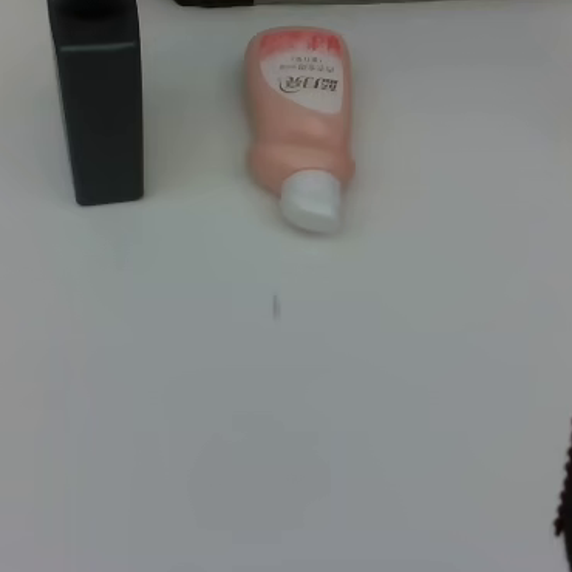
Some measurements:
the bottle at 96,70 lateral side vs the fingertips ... left
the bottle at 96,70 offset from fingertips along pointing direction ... 27 centimetres
